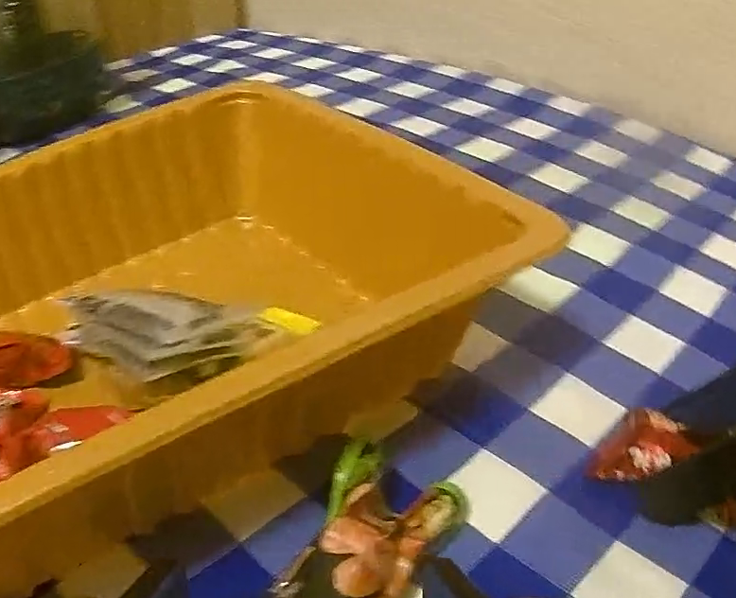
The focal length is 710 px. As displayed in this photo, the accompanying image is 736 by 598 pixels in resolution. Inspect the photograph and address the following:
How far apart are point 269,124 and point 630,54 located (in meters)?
0.29

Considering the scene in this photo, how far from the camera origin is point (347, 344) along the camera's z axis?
7.25 inches

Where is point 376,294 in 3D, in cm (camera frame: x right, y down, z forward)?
(0.3, -0.2, 30.6)

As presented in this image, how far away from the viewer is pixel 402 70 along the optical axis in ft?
1.89

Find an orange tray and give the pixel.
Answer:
[138,483]

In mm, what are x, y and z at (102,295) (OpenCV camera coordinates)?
(-103, -3, 262)

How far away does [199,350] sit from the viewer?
23.7 cm

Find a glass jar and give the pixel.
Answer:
(15, 39)

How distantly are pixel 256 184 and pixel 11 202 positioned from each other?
12.5cm

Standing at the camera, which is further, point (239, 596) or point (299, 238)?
point (299, 238)

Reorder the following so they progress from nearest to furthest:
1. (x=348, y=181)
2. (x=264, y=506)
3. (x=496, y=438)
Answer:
(x=264, y=506)
(x=496, y=438)
(x=348, y=181)

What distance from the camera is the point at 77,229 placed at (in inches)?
12.55

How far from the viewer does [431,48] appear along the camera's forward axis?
0.60 m

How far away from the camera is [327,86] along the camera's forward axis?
0.55 m

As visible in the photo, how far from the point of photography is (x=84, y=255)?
32.4cm

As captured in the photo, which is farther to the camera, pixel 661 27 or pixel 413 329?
pixel 661 27

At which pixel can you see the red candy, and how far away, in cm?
(635, 450), 21.3 cm

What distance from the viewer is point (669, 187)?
40.7 centimetres

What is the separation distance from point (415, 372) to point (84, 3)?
0.42 m

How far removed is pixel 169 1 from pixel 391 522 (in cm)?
62.4
